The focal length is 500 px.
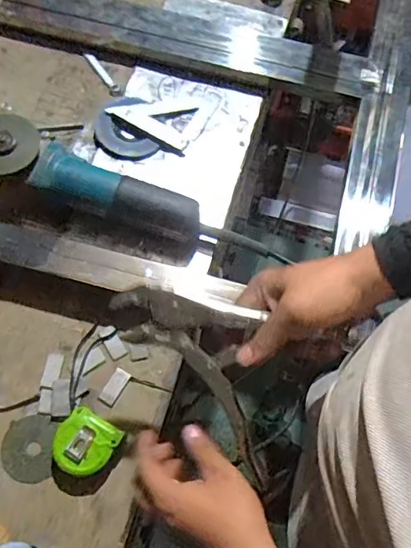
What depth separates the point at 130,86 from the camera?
694mm

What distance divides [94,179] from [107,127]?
0.12 m

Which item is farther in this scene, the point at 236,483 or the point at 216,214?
the point at 216,214

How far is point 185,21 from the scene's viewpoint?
2.327ft

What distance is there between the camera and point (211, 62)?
0.69 meters

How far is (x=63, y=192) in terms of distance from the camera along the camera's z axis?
23.07 inches

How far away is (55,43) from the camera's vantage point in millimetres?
703

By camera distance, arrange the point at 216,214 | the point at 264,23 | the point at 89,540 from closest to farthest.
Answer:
the point at 89,540
the point at 216,214
the point at 264,23

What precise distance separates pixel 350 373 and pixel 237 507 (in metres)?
0.15

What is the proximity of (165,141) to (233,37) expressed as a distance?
7.51 inches

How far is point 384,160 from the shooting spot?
66.1cm

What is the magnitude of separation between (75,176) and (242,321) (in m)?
0.28

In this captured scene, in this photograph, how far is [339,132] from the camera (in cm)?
149.6

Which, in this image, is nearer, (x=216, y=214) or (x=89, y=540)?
(x=89, y=540)

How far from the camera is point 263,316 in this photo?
1.433 feet

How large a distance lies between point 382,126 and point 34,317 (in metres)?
0.51

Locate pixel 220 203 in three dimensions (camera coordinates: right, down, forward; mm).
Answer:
(20, -96, 677)

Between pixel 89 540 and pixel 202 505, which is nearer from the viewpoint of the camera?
pixel 202 505

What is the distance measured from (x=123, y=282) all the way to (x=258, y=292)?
0.18 metres

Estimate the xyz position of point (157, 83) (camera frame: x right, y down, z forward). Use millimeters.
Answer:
(-67, -268, 705)

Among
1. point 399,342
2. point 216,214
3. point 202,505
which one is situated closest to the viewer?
point 399,342

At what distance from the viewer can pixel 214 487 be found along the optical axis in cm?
42.8

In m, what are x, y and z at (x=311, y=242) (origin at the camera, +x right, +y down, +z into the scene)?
(0.319, -0.094, 1.497)
